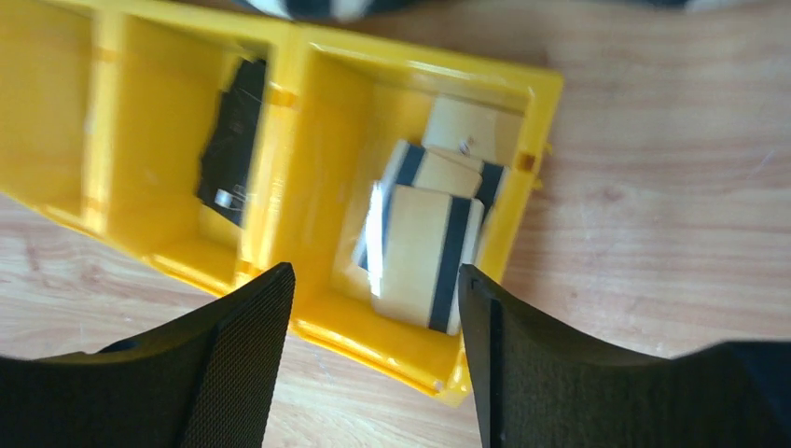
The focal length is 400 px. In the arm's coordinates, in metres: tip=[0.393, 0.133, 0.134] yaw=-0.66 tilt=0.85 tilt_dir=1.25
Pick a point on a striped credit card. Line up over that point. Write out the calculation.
Striped credit card: pixel (429, 229)
Where the gripper would land: (439, 243)
Error right in the image ~ -0.006 m
Error up in the image ~ 0.009 m
Image right, in the arm's axes = (cos(yaw), sin(yaw)) = (cos(-0.66), sin(-0.66)) = (0.790, -0.613)
Image up, in the arm's axes = (-sin(yaw), cos(yaw)) = (0.613, 0.790)
Move = error right * image right + error up * image up = -0.006 * (0.790, -0.613) + 0.009 * (0.613, 0.790) = (0.001, 0.011) m
Goal = tip + move = (0.393, 0.133) + (0.001, 0.011) = (0.394, 0.144) m
Distance to move = sqrt(0.001**2 + 0.011**2) = 0.011 m
Lined up before the move (within 0.02 m)? 0.011 < 0.02, so yes
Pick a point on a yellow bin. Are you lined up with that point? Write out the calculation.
Yellow bin: pixel (119, 65)
Where the gripper would land: (439, 243)
Error right in the image ~ -0.167 m
Error up in the image ~ 0.102 m
Image right, in the arm's axes = (cos(yaw), sin(yaw)) = (cos(-0.66), sin(-0.66)) = (0.790, -0.613)
Image up, in the arm's axes = (-sin(yaw), cos(yaw)) = (0.613, 0.790)
Move = error right * image right + error up * image up = -0.167 * (0.790, -0.613) + 0.102 * (0.613, 0.790) = (-0.069, 0.183) m
Goal = tip + move = (0.393, 0.133) + (-0.069, 0.183) = (0.324, 0.316) m
Distance to move = sqrt((-0.069)**2 + 0.183**2) = 0.196 m
Lined up (within 0.02 m)? 0.196 >= 0.02, so no
